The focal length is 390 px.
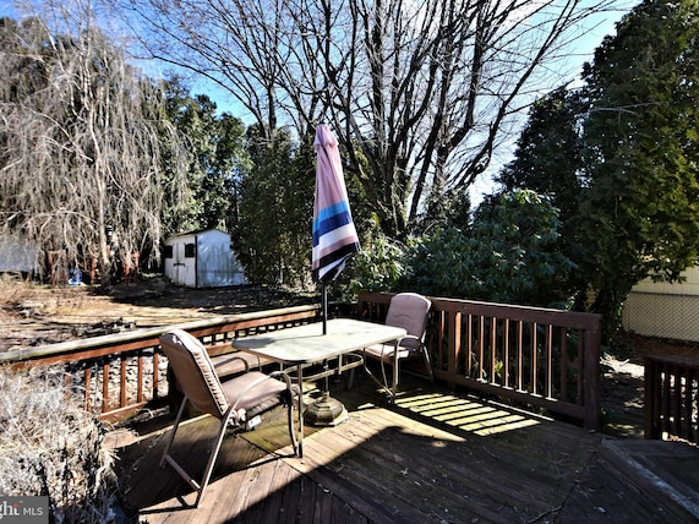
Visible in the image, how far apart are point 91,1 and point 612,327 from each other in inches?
445

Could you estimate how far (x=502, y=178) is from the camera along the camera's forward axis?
7.90 metres

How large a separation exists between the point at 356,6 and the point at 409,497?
8.26 m

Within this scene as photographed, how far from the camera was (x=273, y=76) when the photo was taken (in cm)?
901

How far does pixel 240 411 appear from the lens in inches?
92.6

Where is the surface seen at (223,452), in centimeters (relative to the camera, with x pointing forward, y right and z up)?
(270, -87, -132)

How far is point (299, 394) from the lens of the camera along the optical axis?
266 centimetres

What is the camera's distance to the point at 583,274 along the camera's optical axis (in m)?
5.34

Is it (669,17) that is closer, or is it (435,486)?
(435,486)

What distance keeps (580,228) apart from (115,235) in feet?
27.9

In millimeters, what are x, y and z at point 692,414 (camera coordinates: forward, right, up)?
(2819, 2528, -1124)

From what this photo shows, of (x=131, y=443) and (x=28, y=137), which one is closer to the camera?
(x=131, y=443)

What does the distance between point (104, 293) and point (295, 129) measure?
771 cm

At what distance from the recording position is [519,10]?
7.34m

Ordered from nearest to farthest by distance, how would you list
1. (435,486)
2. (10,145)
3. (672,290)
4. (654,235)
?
(435,486)
(654,235)
(10,145)
(672,290)

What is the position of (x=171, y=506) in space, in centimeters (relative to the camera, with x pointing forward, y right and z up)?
(212, -97, -133)

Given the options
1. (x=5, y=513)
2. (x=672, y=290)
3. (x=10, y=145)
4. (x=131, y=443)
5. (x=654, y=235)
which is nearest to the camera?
(x=5, y=513)

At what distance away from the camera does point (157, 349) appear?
10.7ft

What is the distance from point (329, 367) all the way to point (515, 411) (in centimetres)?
194

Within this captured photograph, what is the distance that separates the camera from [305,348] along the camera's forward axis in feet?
9.10

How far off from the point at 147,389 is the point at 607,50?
8812 millimetres

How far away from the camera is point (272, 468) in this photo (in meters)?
2.49
